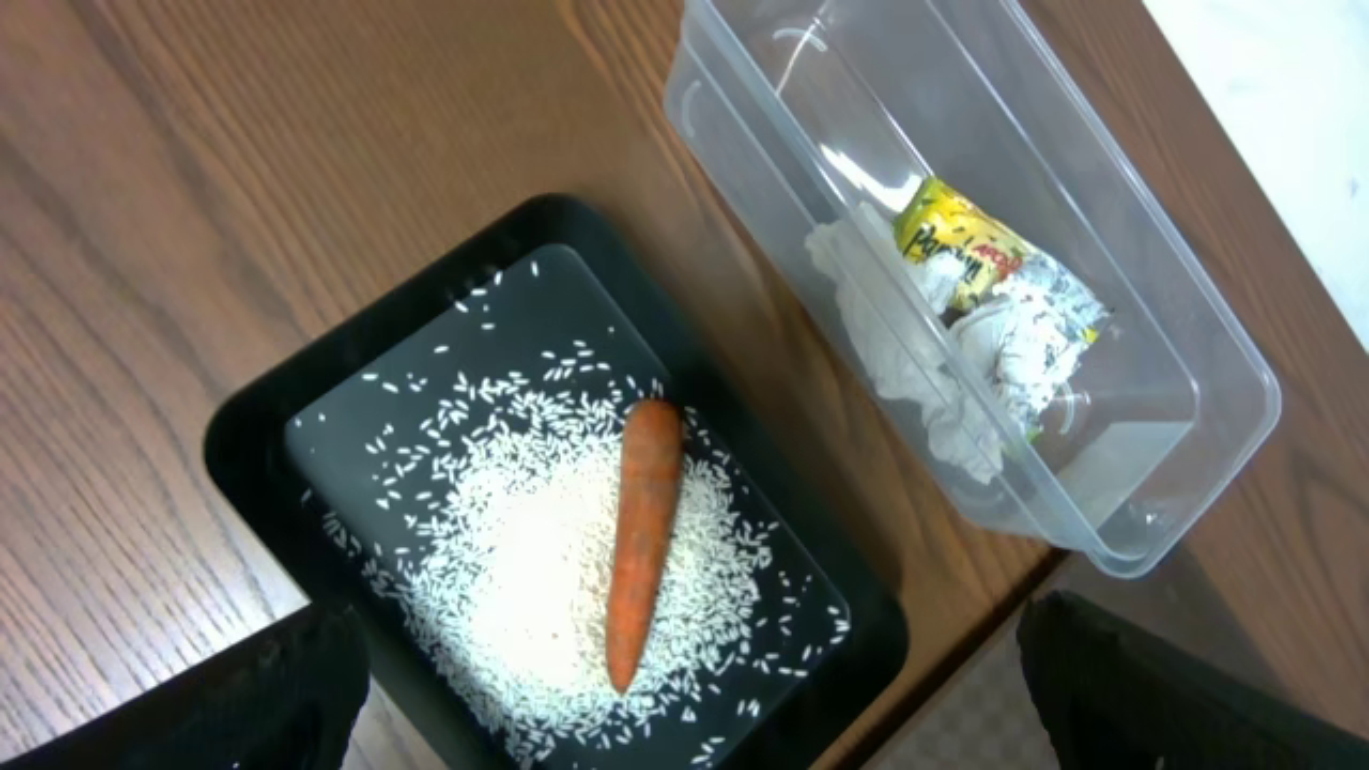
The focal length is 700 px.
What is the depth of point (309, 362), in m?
0.29
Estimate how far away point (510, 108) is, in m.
0.34
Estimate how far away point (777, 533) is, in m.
0.35
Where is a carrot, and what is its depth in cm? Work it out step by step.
Position in the image: (653, 435)
Edge pixels: (630, 684), (657, 401)
Size in the image = √((657 − 630)² + (684 − 401)²) = 284 px
Real size ≈ 12.8 cm
Depth = focal length × real size / size in the image = 700 × 12.8 / 284 = 31.5 cm
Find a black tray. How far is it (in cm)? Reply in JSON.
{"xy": [259, 445], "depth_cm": 29.6}
